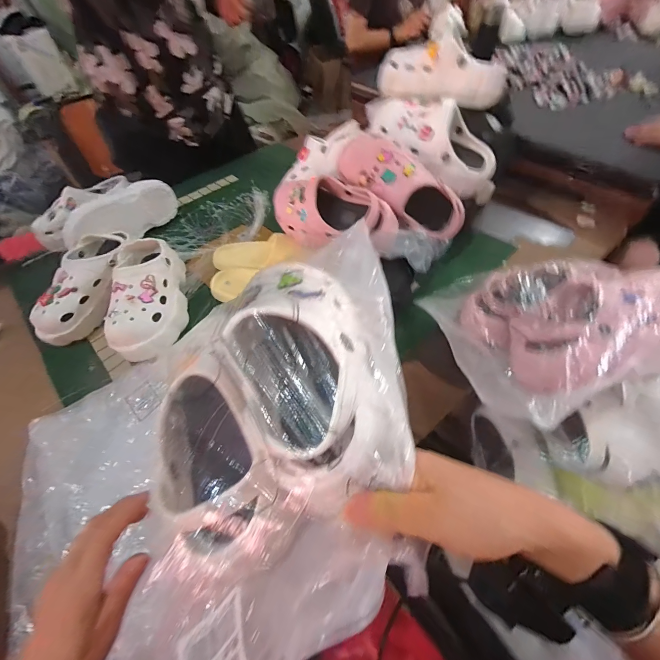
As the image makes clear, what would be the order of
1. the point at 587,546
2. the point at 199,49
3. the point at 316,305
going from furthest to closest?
the point at 199,49, the point at 316,305, the point at 587,546

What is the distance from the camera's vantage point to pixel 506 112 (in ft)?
2.617

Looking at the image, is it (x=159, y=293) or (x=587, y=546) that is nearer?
(x=587, y=546)

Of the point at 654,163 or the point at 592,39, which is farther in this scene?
the point at 592,39

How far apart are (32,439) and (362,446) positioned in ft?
1.872

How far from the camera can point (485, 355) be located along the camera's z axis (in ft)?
1.587

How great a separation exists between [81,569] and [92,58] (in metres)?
1.015

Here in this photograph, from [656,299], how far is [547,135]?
757mm

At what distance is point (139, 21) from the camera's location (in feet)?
2.322

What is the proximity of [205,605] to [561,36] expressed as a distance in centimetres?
211.9

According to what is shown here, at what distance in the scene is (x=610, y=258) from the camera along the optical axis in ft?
2.441

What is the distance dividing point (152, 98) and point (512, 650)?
136.9 centimetres

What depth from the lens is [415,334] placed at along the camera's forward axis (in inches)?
22.98

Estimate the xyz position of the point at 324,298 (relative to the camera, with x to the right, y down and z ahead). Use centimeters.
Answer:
(-0.5, -2.8, 28.9)

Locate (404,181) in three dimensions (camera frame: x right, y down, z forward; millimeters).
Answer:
(131, -258, 568)

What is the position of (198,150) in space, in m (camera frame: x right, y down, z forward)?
(-0.389, -0.533, 0.966)

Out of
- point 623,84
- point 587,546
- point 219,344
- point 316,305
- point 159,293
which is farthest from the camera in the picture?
point 623,84

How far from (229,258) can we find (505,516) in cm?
66.0

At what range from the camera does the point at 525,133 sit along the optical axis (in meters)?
0.960

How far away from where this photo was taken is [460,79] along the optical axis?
66.9 centimetres

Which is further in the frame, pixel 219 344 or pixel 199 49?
pixel 199 49

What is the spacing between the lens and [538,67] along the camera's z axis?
43.59 inches

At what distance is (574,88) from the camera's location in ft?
3.155
